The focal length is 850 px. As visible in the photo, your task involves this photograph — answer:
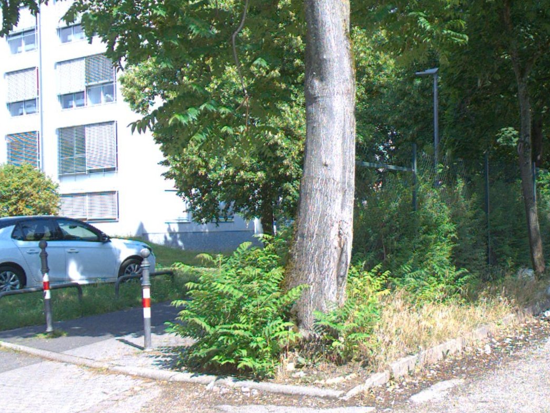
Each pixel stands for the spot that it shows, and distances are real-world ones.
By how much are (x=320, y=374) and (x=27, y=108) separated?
4083 cm

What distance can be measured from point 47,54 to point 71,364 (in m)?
37.6

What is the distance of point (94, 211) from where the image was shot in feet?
137

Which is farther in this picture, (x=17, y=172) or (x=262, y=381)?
(x=17, y=172)

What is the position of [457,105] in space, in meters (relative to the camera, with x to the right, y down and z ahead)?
(3.73, -1.98, 17.24)

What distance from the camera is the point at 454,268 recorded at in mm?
12216

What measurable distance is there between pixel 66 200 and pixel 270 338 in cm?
3687

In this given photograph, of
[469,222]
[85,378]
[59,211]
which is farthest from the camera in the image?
[59,211]

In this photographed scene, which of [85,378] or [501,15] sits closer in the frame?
[85,378]

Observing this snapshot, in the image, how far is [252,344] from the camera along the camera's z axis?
25.4 feet

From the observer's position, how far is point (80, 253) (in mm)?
16444

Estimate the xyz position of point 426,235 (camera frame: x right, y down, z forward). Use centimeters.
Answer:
(203, 36, 1134)

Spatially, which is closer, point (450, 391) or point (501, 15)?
point (450, 391)

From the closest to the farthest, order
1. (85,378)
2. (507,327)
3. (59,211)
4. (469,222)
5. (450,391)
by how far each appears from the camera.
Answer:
1. (450,391)
2. (85,378)
3. (507,327)
4. (469,222)
5. (59,211)

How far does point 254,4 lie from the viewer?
10.0 metres

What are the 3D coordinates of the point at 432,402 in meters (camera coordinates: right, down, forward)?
(1.25, 1.49, 6.70)

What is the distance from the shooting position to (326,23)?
7.76 meters

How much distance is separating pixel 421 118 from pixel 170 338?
14.0m

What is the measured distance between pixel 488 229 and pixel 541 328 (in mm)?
3195

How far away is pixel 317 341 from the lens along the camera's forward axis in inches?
309

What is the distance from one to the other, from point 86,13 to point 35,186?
30.0 m

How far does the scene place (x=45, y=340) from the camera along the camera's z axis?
34.0 ft

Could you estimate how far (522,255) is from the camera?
1522cm
